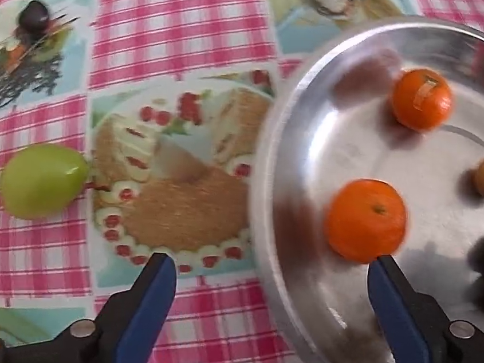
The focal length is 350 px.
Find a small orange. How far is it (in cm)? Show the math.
Pixel: (365, 220)
Edge pixels: (358, 261), (374, 179)
Span in pixels = √((374 - 358)² + (261 - 179)²) = 84 px
Actual span ≈ 3.9 cm
Distance = focal length × actual span / span in pixels = 350 × 3.9 / 84 = 16.2 cm
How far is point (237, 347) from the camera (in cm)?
15.9
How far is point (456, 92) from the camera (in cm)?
21.3
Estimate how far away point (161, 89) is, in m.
0.21
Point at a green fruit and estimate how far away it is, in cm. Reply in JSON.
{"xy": [44, 176], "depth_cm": 15.3}
